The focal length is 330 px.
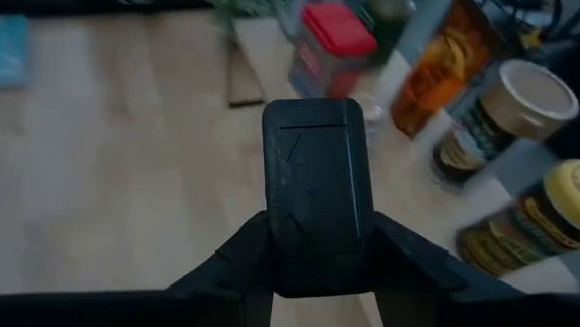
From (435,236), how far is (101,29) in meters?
0.602

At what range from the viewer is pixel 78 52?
523mm

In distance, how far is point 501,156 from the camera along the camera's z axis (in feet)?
0.847

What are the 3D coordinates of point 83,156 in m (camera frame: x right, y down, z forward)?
(-0.268, -0.009, 0.425)

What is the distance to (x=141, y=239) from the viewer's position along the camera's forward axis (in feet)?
1.244

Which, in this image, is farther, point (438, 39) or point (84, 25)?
point (84, 25)

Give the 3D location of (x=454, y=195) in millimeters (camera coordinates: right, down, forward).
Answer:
(154, 30, 305)

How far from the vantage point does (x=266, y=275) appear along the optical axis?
79 millimetres

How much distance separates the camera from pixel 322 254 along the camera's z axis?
0.088 meters

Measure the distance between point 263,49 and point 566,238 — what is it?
0.317 meters

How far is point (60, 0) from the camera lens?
55.3 cm

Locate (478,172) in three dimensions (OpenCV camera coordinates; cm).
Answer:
(16.2, 0.8, 28.0)

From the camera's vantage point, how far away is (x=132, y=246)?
37.3 cm

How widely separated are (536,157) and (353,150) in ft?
6.721

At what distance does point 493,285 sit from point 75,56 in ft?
2.044

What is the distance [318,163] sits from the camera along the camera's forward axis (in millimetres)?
94

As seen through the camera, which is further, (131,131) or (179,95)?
(179,95)

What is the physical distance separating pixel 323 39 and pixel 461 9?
0.397 feet

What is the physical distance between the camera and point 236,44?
1.974ft

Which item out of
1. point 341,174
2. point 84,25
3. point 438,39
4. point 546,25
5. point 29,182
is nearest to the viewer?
point 341,174

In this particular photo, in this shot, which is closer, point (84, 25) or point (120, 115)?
point (120, 115)

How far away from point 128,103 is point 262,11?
0.242m

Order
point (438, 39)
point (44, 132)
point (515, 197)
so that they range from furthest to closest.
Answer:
1. point (44, 132)
2. point (438, 39)
3. point (515, 197)
